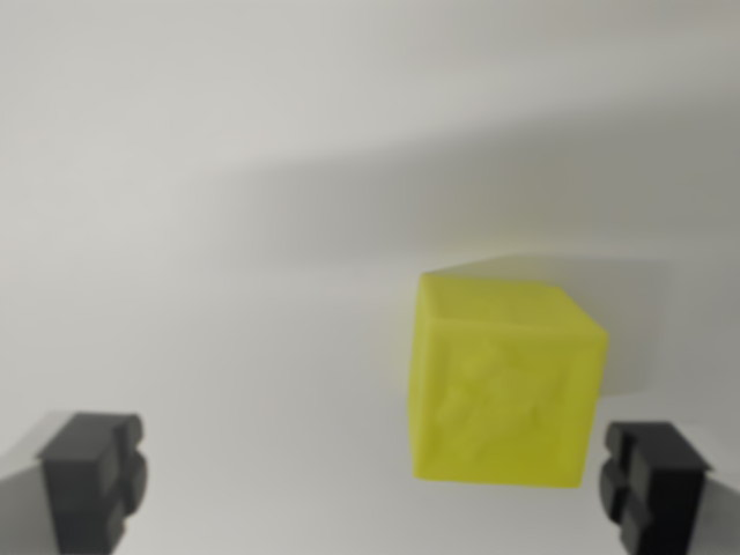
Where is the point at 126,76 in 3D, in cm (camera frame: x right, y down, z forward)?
(-8.6, -6.9, 20.2)

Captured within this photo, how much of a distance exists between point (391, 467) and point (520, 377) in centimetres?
9.3

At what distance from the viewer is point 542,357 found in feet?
0.574

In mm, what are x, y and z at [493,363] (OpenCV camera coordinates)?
(34, 25, 174)

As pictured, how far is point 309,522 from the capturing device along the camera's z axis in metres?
0.254

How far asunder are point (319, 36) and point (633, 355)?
166mm

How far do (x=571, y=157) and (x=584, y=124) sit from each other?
0.039ft

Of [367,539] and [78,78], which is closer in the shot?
[78,78]

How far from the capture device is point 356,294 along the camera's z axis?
0.736 ft

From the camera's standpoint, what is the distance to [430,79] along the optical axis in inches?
7.88

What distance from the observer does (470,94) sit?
0.661 feet

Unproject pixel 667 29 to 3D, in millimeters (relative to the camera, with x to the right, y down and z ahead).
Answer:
(95, -82, 194)

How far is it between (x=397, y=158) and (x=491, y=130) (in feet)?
0.113

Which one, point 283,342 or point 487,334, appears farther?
point 283,342

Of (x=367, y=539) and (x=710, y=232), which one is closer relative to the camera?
(x=710, y=232)

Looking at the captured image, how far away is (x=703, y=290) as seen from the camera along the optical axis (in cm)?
22.1

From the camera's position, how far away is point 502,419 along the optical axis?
18.0 cm

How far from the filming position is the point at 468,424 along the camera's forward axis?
0.590 feet

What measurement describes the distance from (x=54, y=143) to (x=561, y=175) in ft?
0.591

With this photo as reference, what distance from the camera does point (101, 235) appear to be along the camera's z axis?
219 millimetres

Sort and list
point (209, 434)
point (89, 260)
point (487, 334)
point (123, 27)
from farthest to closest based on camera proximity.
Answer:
point (209, 434) → point (89, 260) → point (123, 27) → point (487, 334)

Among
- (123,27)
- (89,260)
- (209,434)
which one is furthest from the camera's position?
(209,434)

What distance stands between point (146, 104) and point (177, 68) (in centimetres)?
1.7
